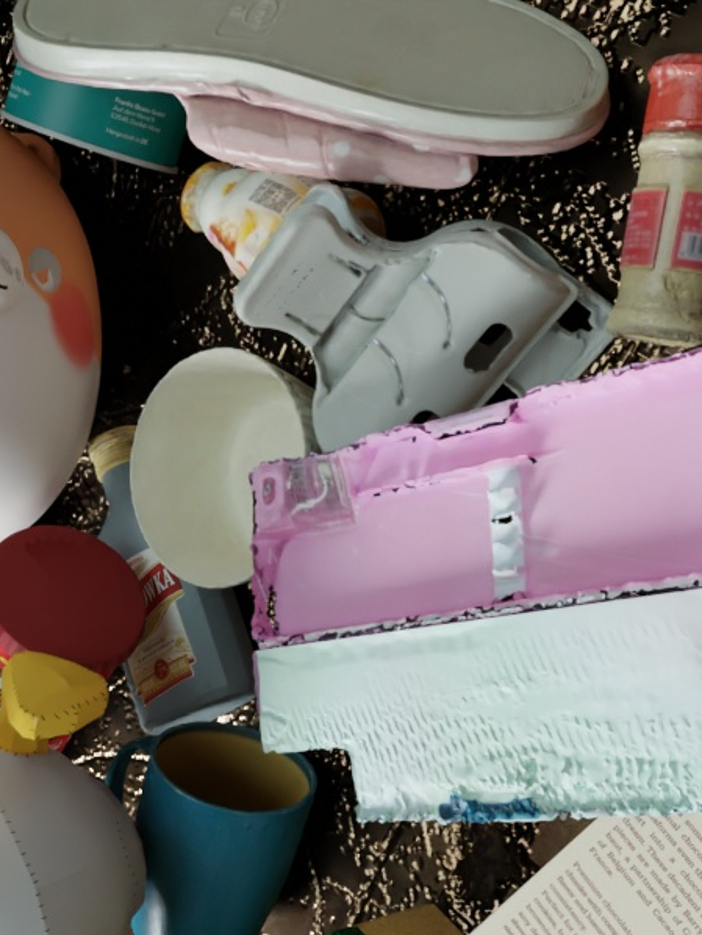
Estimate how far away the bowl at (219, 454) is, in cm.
70.8
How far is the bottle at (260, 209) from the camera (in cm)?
69.6
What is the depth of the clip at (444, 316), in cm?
61.7
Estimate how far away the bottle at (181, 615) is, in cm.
76.6
